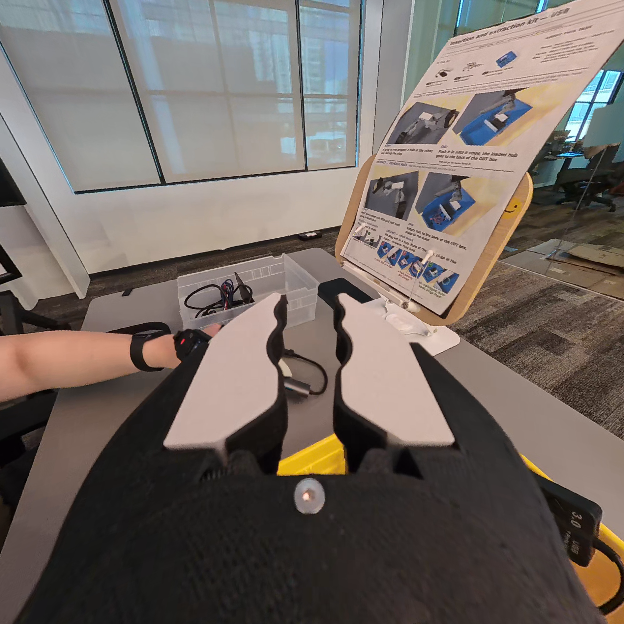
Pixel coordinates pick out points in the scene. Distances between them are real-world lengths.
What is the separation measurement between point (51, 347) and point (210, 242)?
2.780 m

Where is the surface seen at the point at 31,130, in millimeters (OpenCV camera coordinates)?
(-2094, -1359, 1983)

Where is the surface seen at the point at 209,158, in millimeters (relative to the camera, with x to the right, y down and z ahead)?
(-1023, -1529, 2643)

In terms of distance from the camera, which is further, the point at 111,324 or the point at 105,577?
the point at 111,324

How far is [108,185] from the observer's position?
236.5cm

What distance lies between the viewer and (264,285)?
0.750 meters

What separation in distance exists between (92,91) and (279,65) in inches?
64.38

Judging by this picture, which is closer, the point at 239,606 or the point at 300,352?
the point at 239,606

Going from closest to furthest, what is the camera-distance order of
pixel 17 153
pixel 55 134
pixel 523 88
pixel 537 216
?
pixel 523 88 → pixel 17 153 → pixel 55 134 → pixel 537 216

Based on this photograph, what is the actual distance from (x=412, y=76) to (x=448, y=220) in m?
3.589

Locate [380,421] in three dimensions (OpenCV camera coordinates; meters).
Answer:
(0.017, 0.028, 0.068)

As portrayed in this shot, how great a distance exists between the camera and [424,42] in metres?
2.709

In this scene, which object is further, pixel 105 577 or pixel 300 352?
pixel 300 352

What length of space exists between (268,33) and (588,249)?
143.68 inches

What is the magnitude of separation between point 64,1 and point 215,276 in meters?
2.775

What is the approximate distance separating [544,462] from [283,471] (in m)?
0.353

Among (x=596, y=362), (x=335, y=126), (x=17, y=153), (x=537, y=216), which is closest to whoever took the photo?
(x=596, y=362)

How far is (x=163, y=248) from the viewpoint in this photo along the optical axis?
9.039 feet

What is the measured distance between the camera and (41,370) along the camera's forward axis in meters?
0.390

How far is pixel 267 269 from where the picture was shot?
0.734 meters

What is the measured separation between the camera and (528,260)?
2.586 meters

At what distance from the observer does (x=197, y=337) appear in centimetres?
34.3

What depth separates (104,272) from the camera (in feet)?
8.546
